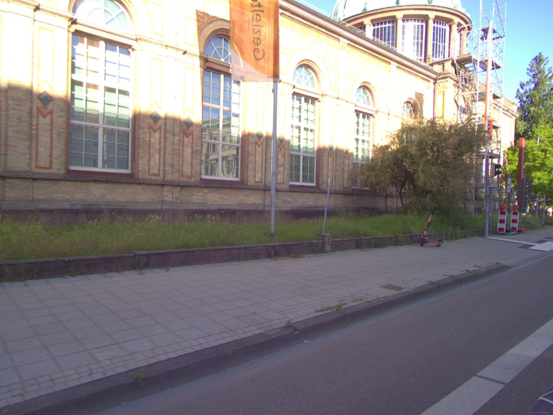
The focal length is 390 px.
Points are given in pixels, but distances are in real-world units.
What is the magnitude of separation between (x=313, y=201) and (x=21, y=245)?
14.5m

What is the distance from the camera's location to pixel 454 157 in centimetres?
1838

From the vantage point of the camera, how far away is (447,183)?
1771cm

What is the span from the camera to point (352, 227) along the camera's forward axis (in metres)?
11.9

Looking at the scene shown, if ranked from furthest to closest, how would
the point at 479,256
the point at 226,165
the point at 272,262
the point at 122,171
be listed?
the point at 226,165, the point at 122,171, the point at 479,256, the point at 272,262

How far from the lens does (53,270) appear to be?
5.96 meters

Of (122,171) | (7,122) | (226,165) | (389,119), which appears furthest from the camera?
(389,119)

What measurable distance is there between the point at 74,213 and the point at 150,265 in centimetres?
569

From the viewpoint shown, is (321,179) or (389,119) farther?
(389,119)

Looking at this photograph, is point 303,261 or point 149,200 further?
point 149,200

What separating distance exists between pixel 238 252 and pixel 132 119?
7.09m

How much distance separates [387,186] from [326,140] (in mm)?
4360

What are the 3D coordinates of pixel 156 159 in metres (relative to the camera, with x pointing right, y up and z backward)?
(-4.20, 1.60, -13.43)

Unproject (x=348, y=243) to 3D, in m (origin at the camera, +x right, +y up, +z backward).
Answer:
(2.02, -0.97, -11.45)

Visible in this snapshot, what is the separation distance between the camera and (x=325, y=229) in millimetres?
11152

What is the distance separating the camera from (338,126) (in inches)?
806

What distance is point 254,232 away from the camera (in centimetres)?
1029

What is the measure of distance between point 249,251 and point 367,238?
15.2 feet

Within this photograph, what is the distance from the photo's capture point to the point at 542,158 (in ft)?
116

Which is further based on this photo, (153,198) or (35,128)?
(153,198)

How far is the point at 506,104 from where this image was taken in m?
35.7

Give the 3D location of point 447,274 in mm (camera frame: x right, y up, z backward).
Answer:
(3418, -1293, -8374)

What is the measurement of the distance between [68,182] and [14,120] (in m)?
2.19
